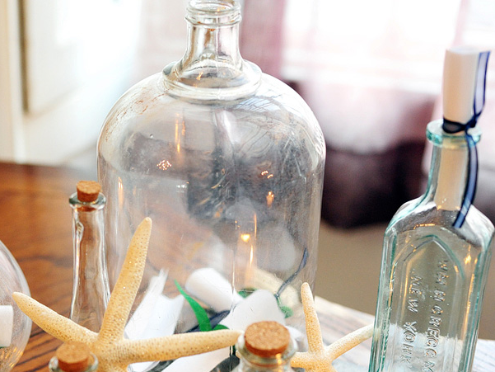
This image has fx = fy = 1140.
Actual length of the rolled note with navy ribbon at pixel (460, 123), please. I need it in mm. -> 105 millimeters end to end.
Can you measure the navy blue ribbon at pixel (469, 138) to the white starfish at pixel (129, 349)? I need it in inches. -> I get 9.5 inches.
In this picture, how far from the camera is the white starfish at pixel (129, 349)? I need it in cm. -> About 69.9 centimeters.
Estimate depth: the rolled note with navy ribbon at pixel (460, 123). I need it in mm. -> I'd estimate 674 millimeters.
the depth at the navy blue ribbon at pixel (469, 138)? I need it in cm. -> About 67.9 centimeters from the camera.
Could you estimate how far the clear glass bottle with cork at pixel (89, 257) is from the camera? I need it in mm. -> Roughly 733 millimeters.
